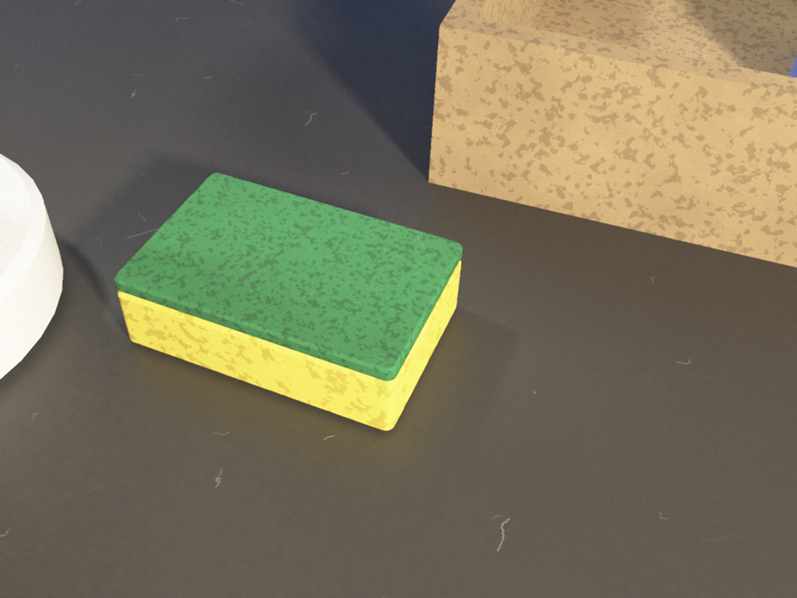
**Question:** Camera-to-sponge @ (293,297) range in metres? Digits only.
**Answer:** 0.291

**Question:** For the log: distance between the point at (440,284) and the sponge @ (293,297) in metres? Digits only.
**Answer:** 0.050

**Question:** Would you say the point at (694,38) sits under 0.2m away from the camera? Yes or no?
**Answer:** no

**Question:** Tell me the distance between the point at (444,144) and the point at (357,137). In metres, please. Digits only.
**Answer:** 0.056

**Question:** Quick check: how far is the point at (352,204) from the point at (531,194) in metres? Digits only.
**Answer:** 0.077

**Question:** distance from camera to the point at (531,194) in metres? Digits only.
**Answer:** 0.377

